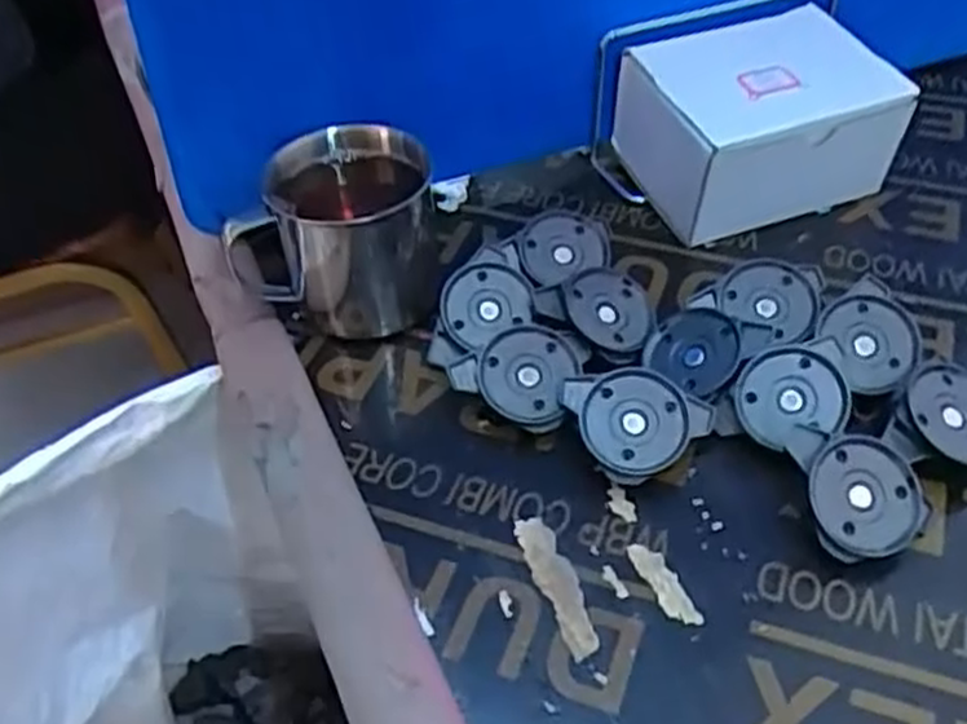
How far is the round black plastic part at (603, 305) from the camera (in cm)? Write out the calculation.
Edges: (565, 311), (653, 311)
Physical span: about 3.9 cm
Span in the image = 653 - 565 = 88 px
Focal length: about 950 px
Depth = focal length * physical span / span in the image = 950 * 3.9 / 88 = 42.1 cm
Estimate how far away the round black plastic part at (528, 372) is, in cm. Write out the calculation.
Edges: (534, 325), (534, 433)
Physical span: about 4.6 cm
Span in the image = 433 - 325 = 108 px
Depth = focal length * physical span / span in the image = 950 * 4.6 / 108 = 40.5 cm
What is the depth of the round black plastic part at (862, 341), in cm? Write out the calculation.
Edges: (836, 298), (903, 382)
Physical span: about 4.5 cm
Span in the image = sqrt((903 - 836)^2 + (382 - 298)^2) = 107 px
Depth = focal length * physical span / span in the image = 950 * 4.5 / 107 = 40.0 cm
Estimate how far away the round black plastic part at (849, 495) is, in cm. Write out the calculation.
Edges: (804, 427), (853, 563)
Physical span: about 5.3 cm
Span in the image = sqrt((853 - 804)^2 + (563 - 427)^2) = 145 px
Depth = focal length * physical span / span in the image = 950 * 5.3 / 145 = 34.7 cm
